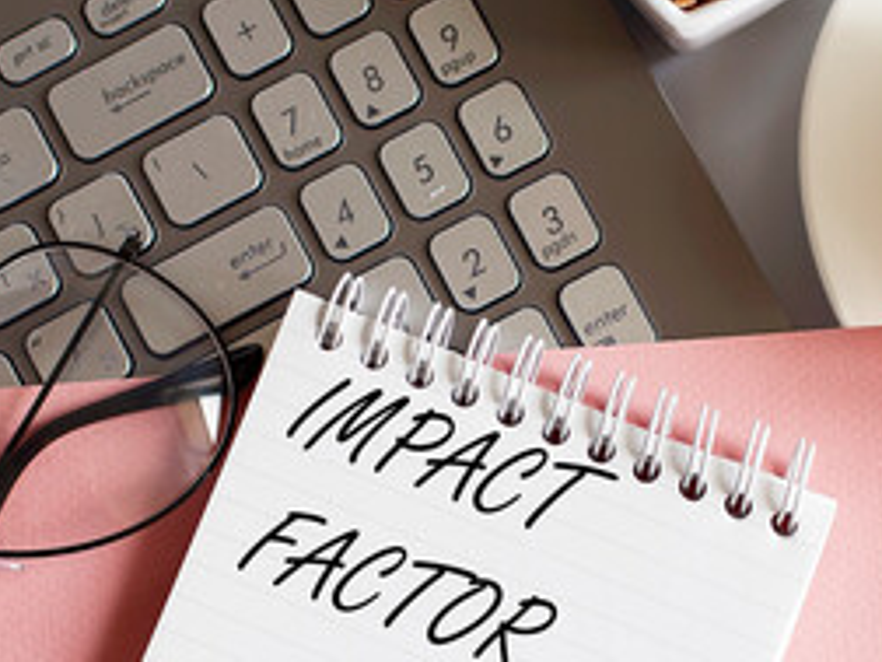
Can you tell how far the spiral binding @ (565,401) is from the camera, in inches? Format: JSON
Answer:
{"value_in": 18.6}
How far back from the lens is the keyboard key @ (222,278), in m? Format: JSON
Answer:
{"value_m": 0.480}
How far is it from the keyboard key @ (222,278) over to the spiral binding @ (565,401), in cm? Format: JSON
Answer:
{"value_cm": 6.6}
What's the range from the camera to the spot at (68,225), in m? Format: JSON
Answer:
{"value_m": 0.479}
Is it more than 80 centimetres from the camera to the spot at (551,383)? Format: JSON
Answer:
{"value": false}
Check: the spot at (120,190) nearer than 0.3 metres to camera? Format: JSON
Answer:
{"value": false}
